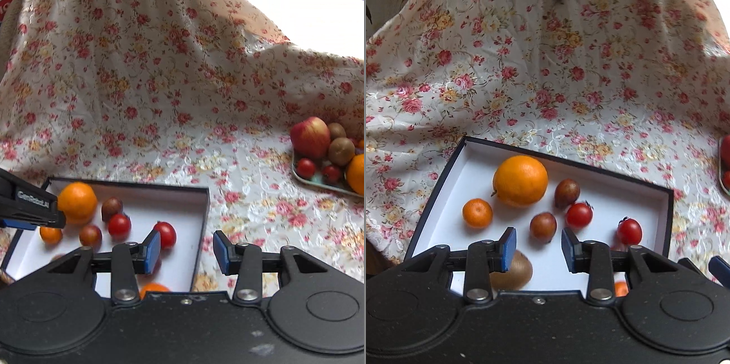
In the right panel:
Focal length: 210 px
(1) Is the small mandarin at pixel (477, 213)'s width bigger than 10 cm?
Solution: nope
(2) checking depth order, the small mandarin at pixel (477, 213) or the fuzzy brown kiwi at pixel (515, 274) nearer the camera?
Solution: fuzzy brown kiwi
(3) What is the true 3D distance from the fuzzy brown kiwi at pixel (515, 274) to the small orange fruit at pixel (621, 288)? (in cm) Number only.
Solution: 12.5
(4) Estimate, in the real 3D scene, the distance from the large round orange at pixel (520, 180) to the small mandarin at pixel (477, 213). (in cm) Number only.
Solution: 7.3
